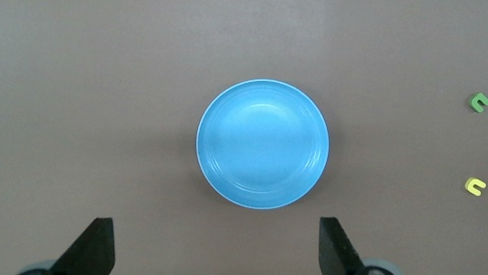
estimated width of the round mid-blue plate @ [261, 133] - 19cm
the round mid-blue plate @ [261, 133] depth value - 53cm
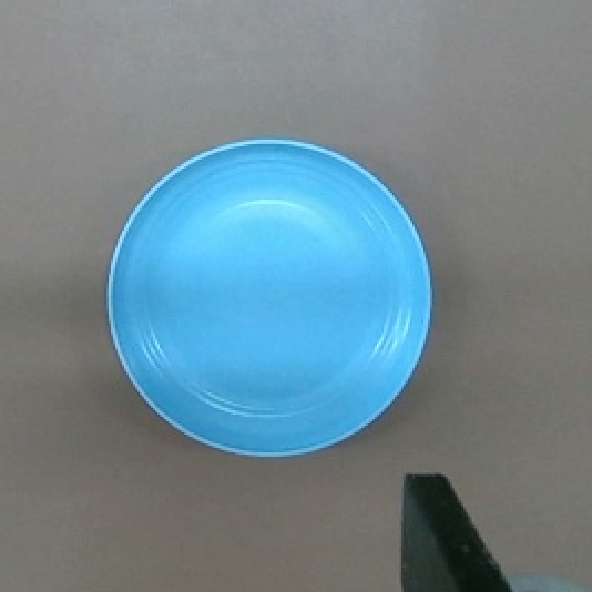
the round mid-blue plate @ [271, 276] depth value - 54cm
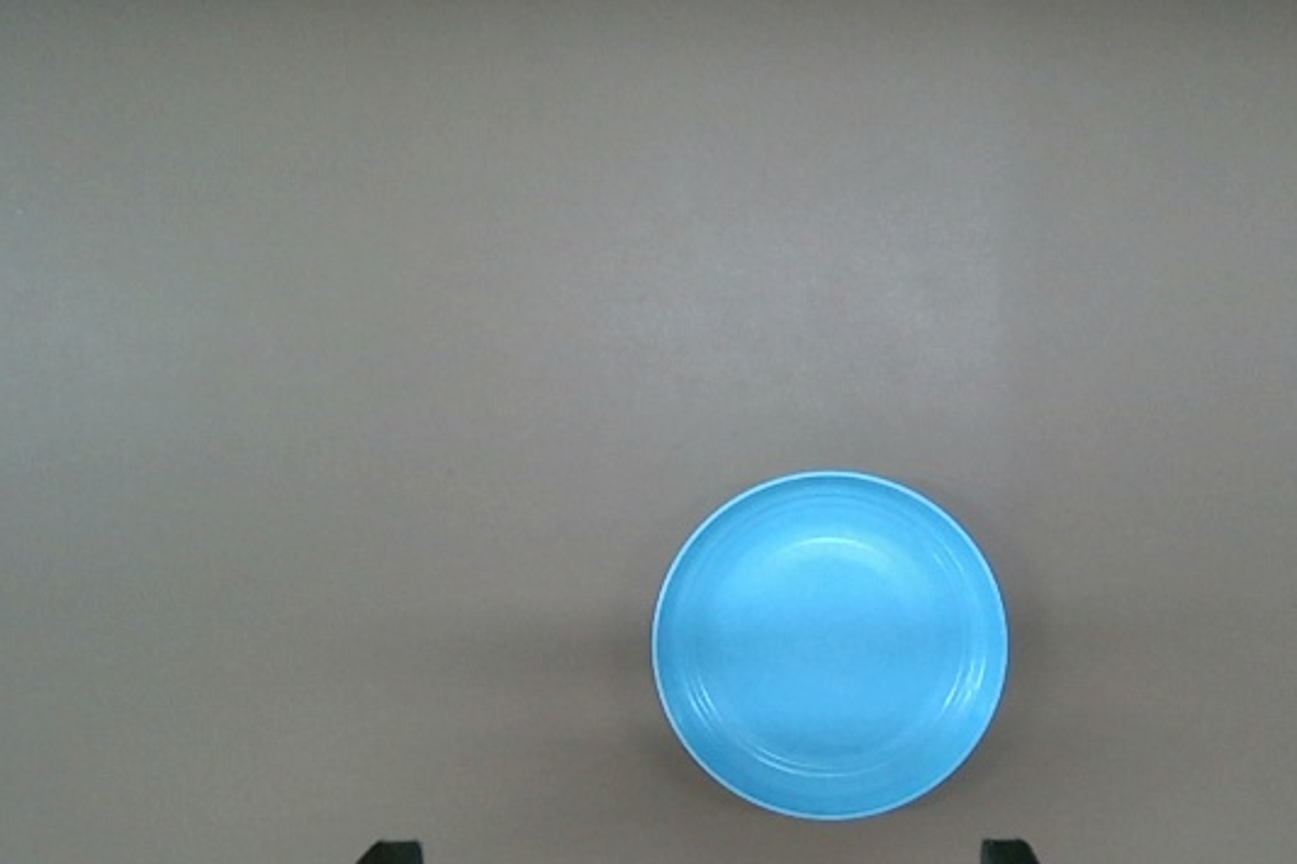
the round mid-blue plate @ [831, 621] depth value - 54cm
